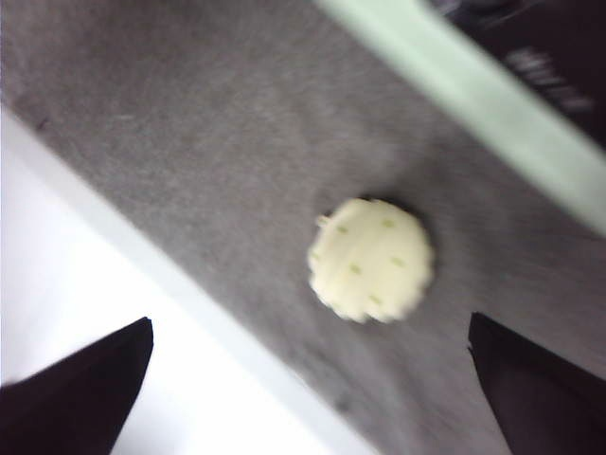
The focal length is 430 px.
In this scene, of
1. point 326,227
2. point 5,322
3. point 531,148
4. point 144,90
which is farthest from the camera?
point 5,322

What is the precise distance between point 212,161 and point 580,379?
0.18 meters

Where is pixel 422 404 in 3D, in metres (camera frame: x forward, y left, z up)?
(0.212, -0.056, -0.088)

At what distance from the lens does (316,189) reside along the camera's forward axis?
8.46 inches

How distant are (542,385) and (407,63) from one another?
0.12 metres

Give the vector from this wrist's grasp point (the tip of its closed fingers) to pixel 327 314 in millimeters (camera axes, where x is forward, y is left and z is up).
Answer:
(95, -8, -16)

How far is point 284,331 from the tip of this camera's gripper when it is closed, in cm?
10.3

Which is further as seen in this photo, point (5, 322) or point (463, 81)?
point (5, 322)

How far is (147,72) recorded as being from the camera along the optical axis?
22.5 cm

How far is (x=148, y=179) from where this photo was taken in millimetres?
229

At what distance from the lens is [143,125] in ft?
0.74

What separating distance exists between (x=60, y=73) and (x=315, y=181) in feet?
0.50

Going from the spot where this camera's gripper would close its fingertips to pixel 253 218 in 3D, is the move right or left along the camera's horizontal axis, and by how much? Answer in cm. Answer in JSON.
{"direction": "left", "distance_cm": 3.1}

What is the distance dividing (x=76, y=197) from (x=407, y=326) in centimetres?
19.0

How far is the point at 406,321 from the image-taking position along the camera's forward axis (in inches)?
8.36

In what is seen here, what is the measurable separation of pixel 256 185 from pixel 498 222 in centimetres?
11.9

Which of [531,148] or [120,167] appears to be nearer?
[531,148]

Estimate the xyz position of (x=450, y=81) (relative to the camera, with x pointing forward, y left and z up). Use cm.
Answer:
(15.1, -4.9, 5.1)

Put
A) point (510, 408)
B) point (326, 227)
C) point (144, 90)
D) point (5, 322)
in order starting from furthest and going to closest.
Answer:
point (5, 322) → point (144, 90) → point (326, 227) → point (510, 408)

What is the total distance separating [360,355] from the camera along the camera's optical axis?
217 millimetres

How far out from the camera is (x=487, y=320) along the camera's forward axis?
0.376 feet

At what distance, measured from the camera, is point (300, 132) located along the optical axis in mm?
214

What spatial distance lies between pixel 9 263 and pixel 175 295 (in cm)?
10.2

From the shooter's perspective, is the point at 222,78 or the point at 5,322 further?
the point at 5,322

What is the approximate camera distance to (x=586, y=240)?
0.644ft

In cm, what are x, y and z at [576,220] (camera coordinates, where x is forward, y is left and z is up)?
(19.6, -12.1, 0.3)

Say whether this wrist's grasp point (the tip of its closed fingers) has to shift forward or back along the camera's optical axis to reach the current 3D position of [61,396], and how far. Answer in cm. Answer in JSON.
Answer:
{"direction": "back", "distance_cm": 3.9}
